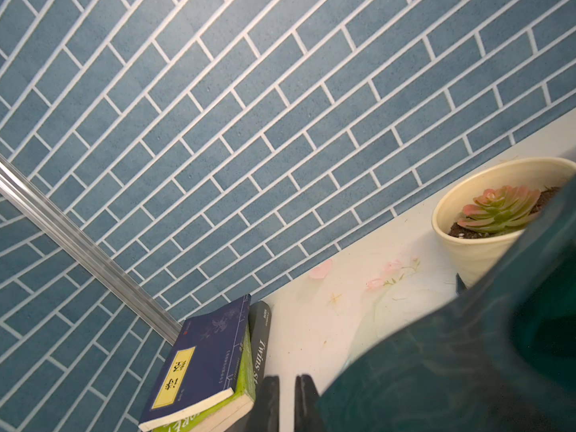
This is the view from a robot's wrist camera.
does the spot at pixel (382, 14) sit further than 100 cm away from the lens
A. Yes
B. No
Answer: B
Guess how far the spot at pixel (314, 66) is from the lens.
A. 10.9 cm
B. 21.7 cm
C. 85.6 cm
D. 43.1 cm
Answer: D
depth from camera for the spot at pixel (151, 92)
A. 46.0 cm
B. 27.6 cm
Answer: A
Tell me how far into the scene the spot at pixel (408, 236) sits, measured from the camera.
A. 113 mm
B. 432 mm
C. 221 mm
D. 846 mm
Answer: B
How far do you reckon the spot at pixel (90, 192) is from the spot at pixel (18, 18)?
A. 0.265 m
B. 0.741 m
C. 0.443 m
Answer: A
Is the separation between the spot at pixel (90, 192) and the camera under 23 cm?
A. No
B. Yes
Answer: A
